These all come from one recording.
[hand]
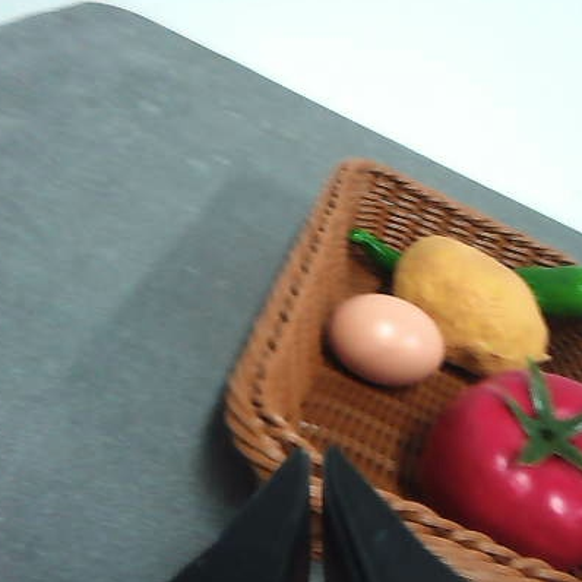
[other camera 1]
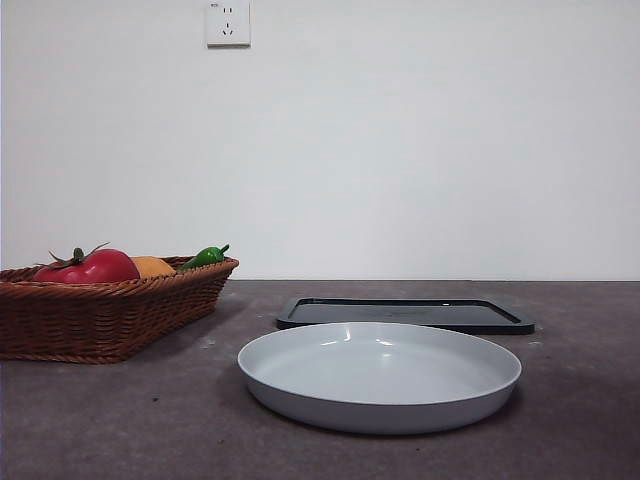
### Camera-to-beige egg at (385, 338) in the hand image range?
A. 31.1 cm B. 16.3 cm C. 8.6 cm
A. 31.1 cm

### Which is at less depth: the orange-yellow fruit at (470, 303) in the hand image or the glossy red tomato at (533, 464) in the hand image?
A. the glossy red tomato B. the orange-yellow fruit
A. the glossy red tomato

